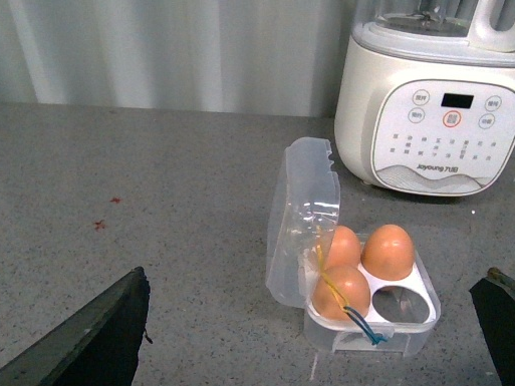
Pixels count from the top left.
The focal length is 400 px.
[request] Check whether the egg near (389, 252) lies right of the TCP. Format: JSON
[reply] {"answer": true}
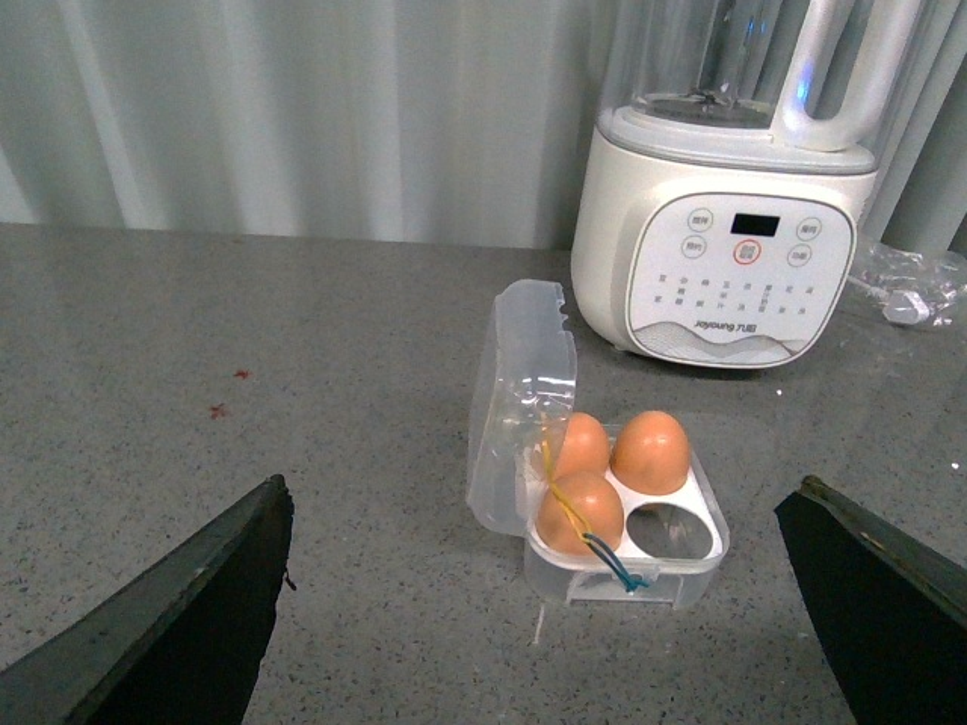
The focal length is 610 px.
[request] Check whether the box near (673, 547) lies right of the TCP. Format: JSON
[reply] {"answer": true}
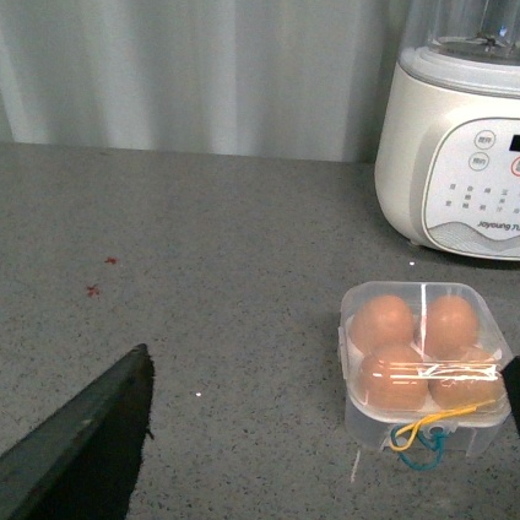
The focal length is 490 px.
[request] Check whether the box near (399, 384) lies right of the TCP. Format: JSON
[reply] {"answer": true}
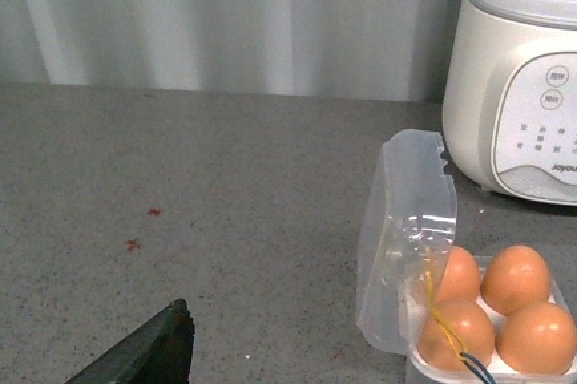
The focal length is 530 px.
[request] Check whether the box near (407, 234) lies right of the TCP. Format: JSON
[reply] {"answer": true}
